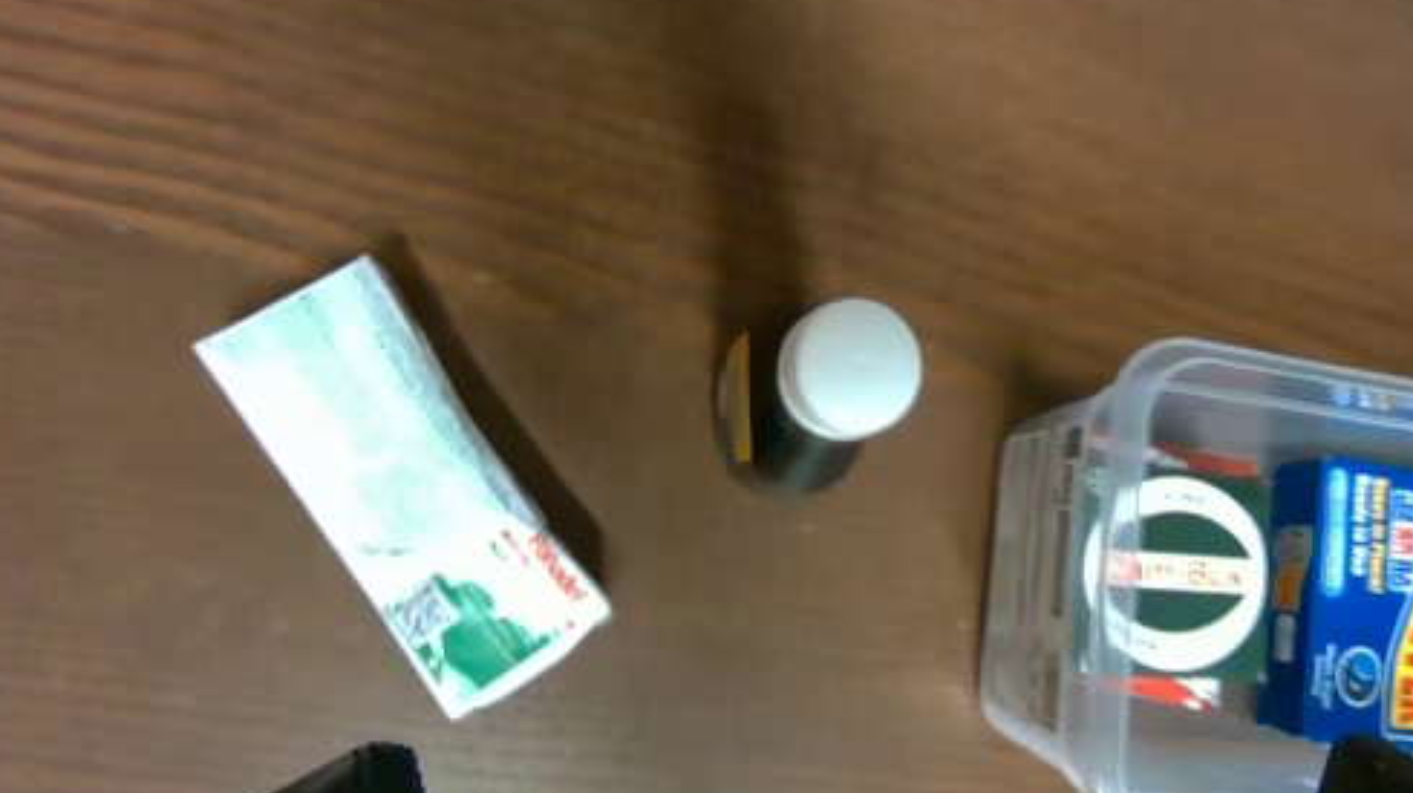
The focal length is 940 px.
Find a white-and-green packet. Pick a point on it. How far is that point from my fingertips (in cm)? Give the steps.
Where the fingertips would meet: pixel (840, 786), depth ≈ 9.5 cm
White-and-green packet: pixel (405, 526), depth ≈ 24.7 cm
Forward = object depth - fingertip depth = 24.7 - 9.5 = 15.2 cm
Right of the fingertips ≈ -11.7 cm
Down from the fingertips ≈ -1.5 cm
Distance = sqrt(forward^2 + right^2 + down^2) = sqrt(15.2^2 + (-11.7)^2 + (-1.5)^2) = 19.2 cm
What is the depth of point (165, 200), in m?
0.265
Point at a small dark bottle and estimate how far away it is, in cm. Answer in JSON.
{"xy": [837, 387], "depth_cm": 20.0}
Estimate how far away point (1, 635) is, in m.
0.248
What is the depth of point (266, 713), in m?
0.263
